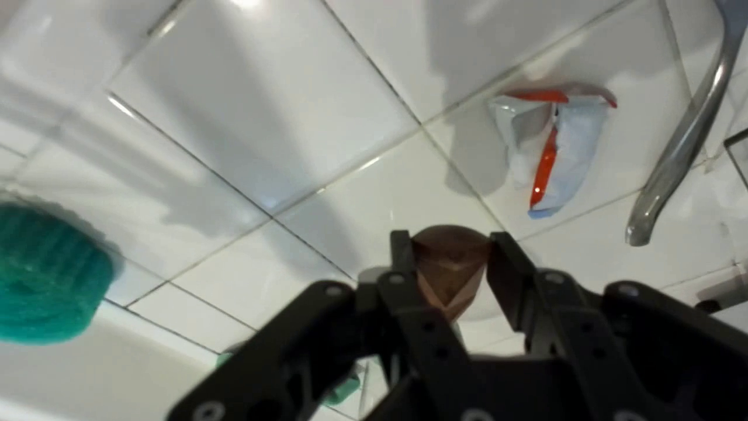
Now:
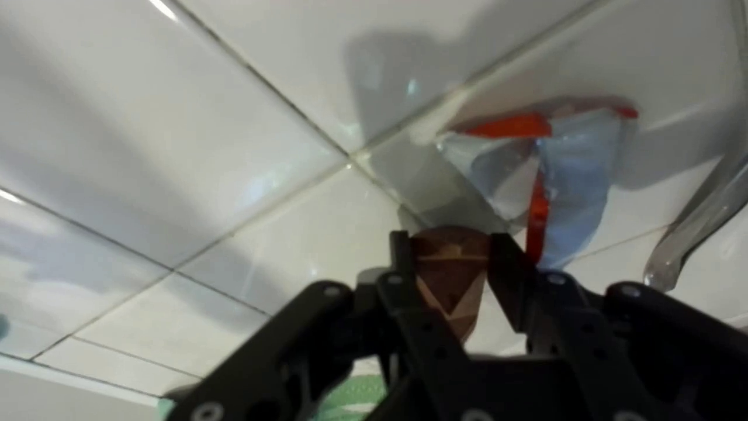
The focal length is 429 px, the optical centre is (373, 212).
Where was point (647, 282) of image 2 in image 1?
[628, 237]
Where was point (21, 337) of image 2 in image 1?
[128, 281]
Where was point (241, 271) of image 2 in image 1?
[322, 221]
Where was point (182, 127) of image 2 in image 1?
[314, 99]
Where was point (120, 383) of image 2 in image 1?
[190, 336]
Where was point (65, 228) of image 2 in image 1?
[206, 177]
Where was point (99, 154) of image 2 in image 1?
[252, 117]
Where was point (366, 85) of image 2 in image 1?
[441, 73]
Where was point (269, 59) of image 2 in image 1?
[383, 54]
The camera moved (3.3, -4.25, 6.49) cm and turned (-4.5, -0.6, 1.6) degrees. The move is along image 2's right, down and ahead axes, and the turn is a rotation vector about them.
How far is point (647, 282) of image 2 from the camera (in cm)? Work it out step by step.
Same point in image 1: (628, 237)
Lens distortion: small
Corrected for the turn = (628, 237) rotated by (4.5, 0.6, -1.6) degrees = (634, 196)
Disparity in y = 196 − 282 = -86 px
Pixels from centre = 196 − 212 = -16 px
Depth = (focal length × move down − pixels from centre × move ahead) ÷ disparity = (429 × (-4.25) − (-16) × 6.49) ÷ (-86) = (-1823.25 − (-103.84)) ÷ (-86) = -1719.41 ÷ (-86) = 20.0 cm
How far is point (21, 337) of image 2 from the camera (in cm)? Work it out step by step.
Same point in image 1: (128, 281)
Lens distortion: small
Corrected for the turn = (128, 281) rotated by (4.5, 0.6, -1.6) degrees = (138, 253)
Disparity in x = 138 − 21 = 117 px
Pixels from centre = 138 − 373 = -235 px
Depth = (focal length × move right − pixels from centre × move ahead) ÷ disparity = (429 × 3.3 − (-235) × 6.49) ÷ 117 = (1415.7 − (-1525.15)) ÷ 117 = 2940.85 ÷ 117 = 25.1 cm
